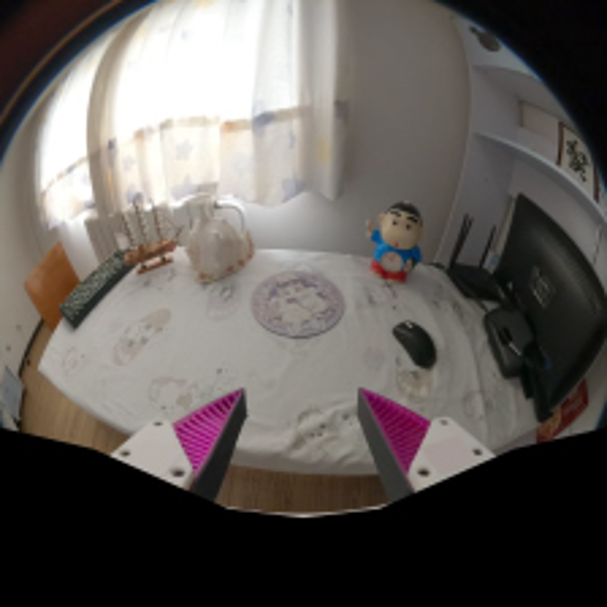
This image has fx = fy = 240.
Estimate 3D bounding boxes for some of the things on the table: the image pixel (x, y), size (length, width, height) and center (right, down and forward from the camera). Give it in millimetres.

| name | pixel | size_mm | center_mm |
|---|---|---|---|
| black computer mouse | [413, 337] | [119, 56, 34] | [249, 88, 477] |

